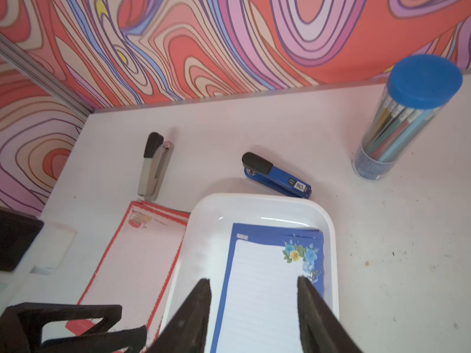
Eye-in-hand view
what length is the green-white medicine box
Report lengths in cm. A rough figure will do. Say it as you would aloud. Green-white medicine box not found.
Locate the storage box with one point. <258, 199>
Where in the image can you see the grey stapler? <154, 164>
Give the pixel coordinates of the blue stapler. <275, 179>
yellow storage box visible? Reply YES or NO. NO.
